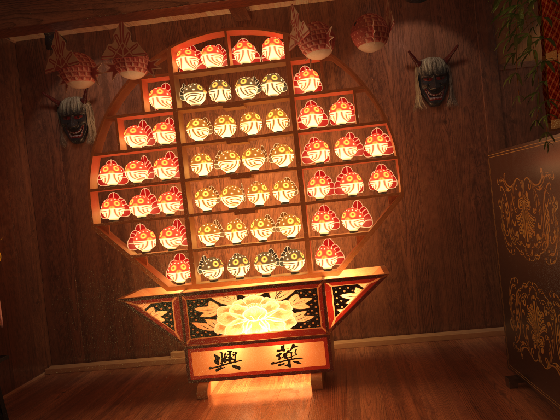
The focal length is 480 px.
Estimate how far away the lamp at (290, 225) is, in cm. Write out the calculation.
Endpoints: (277, 218), (299, 231)
Physical span ~ 15.7 cm
Apparent span = sqrt((299 - 277)**2 + (231 - 218)**2) = 26 px
Distance = focal length * physical span / apparent span = 480 * 15.7 / 26 = 289.8 cm
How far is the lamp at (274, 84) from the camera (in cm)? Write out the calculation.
Endpoints: (261, 85), (287, 86)
Physical span ~ 16.3 cm
Apparent span = sqrt((287 - 261)**2 + (86 - 85)**2) = 26 px
Distance = focal length * physical span / apparent span = 480 * 16.3 / 26 = 300.9 cm
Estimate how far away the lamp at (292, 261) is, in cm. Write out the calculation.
Endpoints: (282, 252), (303, 266)
Physical span ~ 16.0 cm
Apparent span = sqrt((303 - 282)**2 + (266 - 252)**2) = 25 px
Distance = focal length * physical span / apparent span = 480 * 16.0 / 25 = 307.2 cm
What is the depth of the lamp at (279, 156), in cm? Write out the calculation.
Endpoints: (268, 155), (294, 155)
Physical span ~ 16.1 cm
Apparent span = 294 - 268 = 26 px
Distance = focal length * physical span / apparent span = 480 * 16.1 / 26 = 297.2 cm
